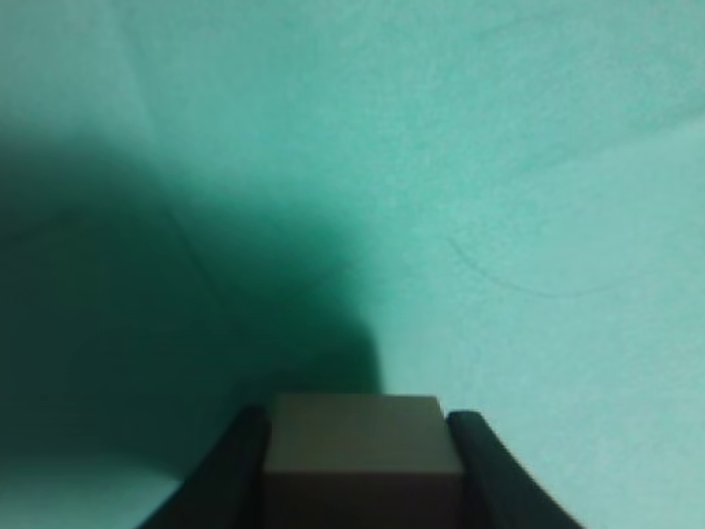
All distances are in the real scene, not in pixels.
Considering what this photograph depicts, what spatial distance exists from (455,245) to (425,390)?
0.031m

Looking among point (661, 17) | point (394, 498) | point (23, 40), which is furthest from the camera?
point (661, 17)

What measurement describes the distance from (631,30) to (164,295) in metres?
0.109

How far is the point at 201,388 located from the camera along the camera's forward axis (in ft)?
0.437

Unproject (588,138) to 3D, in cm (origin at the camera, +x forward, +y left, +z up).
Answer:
(14.0, -4.9, 2.6)

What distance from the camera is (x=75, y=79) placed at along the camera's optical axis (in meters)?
0.122

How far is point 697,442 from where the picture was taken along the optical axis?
155 millimetres

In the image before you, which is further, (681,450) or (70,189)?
(681,450)

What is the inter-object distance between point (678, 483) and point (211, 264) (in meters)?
0.117

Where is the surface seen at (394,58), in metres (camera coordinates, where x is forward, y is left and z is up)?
(0.131, -0.008, 0.040)

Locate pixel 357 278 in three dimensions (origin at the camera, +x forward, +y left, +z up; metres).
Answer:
(0.136, -0.001, -0.003)

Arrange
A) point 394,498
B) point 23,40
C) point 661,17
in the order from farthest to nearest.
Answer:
point 661,17
point 23,40
point 394,498

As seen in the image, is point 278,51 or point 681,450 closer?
point 278,51

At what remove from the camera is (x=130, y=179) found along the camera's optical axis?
4.96 inches

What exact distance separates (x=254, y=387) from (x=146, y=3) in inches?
2.96

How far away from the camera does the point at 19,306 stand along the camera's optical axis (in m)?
0.125

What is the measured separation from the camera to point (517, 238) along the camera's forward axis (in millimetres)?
140

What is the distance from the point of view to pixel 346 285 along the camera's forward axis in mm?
136

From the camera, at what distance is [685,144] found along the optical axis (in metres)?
0.144

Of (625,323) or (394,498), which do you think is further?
(625,323)

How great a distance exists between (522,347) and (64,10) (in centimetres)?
11.0

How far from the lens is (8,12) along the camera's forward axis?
0.118 metres

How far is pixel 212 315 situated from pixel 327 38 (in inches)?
2.27
